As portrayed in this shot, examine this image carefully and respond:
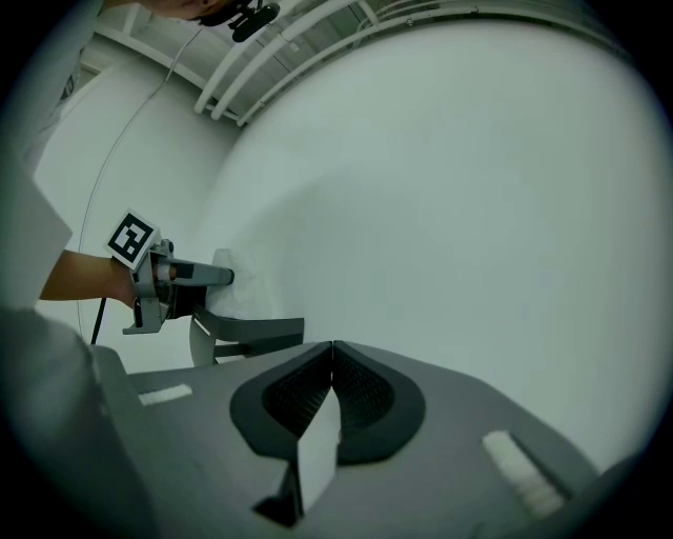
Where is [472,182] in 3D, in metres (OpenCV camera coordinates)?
(0.162, -0.100, 0.141)

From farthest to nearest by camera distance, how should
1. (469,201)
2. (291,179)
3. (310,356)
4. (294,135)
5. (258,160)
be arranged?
(258,160)
(294,135)
(291,179)
(469,201)
(310,356)

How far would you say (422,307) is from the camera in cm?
15.3

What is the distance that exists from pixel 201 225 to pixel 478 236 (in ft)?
4.365

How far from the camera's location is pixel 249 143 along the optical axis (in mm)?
742

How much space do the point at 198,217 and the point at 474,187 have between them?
166.3cm

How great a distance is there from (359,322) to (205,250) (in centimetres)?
81.0

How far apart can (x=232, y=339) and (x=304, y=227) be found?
20.5 centimetres

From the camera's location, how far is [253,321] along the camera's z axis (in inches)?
6.58

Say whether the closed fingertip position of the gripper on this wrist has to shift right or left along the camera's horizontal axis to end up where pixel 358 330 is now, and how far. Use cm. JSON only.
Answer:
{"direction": "right", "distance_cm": 3.4}

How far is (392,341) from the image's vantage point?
16.1 cm

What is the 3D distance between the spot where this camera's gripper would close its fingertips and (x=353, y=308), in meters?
0.094

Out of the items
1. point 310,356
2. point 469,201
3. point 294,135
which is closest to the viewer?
point 310,356

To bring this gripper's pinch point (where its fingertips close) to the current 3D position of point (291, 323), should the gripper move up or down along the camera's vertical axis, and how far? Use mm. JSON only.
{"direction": "down", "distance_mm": 28}

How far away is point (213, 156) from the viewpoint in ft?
3.672

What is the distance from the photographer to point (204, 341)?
0.166 metres

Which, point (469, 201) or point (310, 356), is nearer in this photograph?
point (310, 356)

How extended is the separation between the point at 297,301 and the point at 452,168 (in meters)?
0.294

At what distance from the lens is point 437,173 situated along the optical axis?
0.552 ft

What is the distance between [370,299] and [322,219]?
0.499ft

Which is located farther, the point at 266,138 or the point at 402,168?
the point at 266,138

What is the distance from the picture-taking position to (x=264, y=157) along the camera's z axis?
0.497m

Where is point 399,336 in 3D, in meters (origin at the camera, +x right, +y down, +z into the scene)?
(0.069, 0.077, 0.159)

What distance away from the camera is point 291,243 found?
28.5 cm

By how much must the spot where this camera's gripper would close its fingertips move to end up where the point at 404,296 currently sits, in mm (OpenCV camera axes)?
(82, -20, 60)

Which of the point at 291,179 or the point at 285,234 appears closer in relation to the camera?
the point at 285,234

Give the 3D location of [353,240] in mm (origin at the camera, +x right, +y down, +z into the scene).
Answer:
(24, -36, 217)
